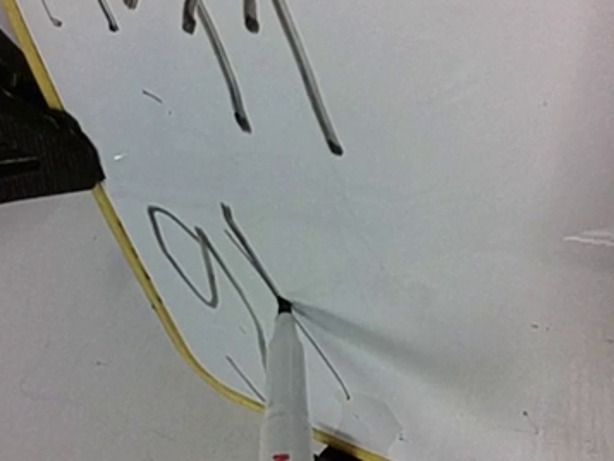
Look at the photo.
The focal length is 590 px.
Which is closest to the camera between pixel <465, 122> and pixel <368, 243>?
pixel <465, 122>
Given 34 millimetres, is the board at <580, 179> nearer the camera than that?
no
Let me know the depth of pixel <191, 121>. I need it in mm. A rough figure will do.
114
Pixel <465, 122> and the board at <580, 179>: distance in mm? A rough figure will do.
18
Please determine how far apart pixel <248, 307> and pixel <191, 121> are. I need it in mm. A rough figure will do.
55
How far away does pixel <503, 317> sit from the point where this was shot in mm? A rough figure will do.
99
